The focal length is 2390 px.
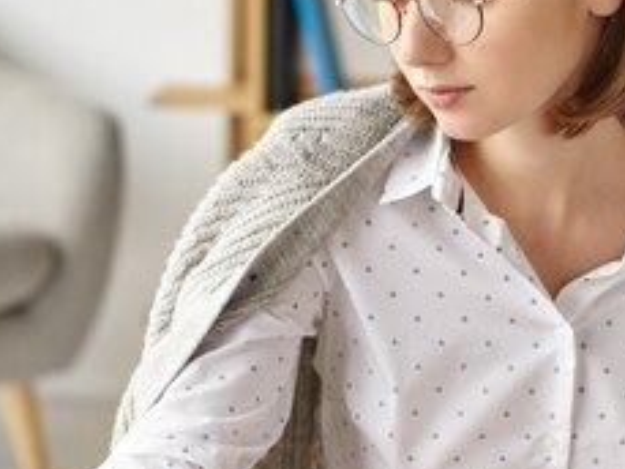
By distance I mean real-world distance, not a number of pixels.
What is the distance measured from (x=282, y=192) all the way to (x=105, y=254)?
1.86 meters

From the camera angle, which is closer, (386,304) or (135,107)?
(386,304)

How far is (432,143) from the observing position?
1.81m

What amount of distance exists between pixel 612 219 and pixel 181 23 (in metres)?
2.39

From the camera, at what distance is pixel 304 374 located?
1.83 m

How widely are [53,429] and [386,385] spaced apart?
2.34 m

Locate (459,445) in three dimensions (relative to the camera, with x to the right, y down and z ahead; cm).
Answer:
(11, 16, 181)

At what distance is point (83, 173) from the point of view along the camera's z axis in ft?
11.8

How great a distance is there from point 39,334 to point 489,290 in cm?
184

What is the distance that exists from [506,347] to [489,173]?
13cm

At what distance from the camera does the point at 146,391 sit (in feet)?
5.74

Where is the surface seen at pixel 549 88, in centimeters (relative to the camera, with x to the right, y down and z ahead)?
(17, -10, 168)

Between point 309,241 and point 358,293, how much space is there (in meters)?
0.06

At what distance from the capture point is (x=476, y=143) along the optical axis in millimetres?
1801

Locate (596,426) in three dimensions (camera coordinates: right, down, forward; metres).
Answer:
(0.21, 0.15, 1.80)

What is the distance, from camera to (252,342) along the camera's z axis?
1.75m

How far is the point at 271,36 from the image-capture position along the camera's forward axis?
12.5 feet

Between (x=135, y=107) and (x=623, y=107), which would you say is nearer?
(x=623, y=107)

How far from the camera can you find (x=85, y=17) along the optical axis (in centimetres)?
415

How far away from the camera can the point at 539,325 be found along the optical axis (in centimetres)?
180
